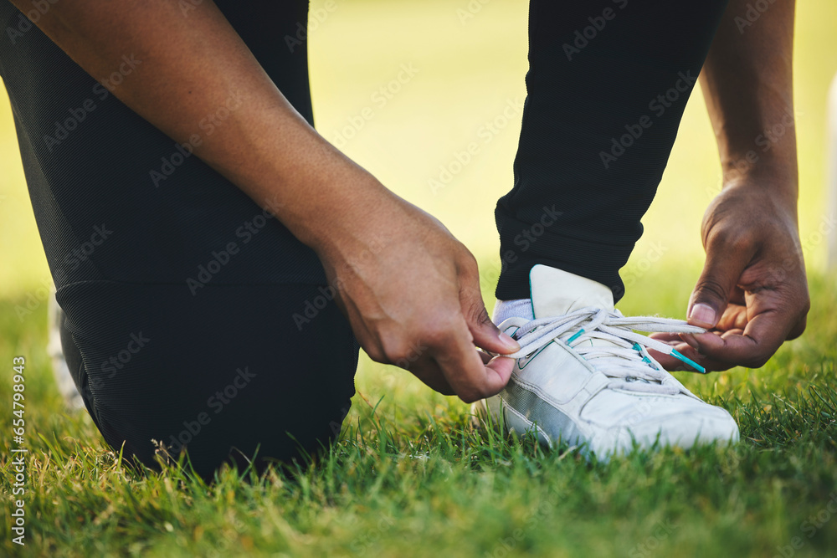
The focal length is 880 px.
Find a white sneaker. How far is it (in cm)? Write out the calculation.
Position in the image: (599, 376)
Edges: (504, 323), (735, 441)
Size in pixels = sqrt((735 - 504)^2 + (441 - 323)^2) = 259 px
True size: about 19.6 cm
Depth = focal length * true size / size in pixels = 880 * 19.6 / 259 = 66.6 cm
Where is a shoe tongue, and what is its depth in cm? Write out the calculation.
Position in the image: (565, 292)
Edges: (530, 287), (613, 299)
Size in pixels = sqrt((613 - 530)^2 + (299 - 287)^2) = 84 px
True size: about 6.6 cm
Depth = focal length * true size / size in pixels = 880 * 6.6 / 84 = 69.1 cm
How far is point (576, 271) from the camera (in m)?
0.695
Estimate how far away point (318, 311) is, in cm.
69.8
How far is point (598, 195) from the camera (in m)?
0.683
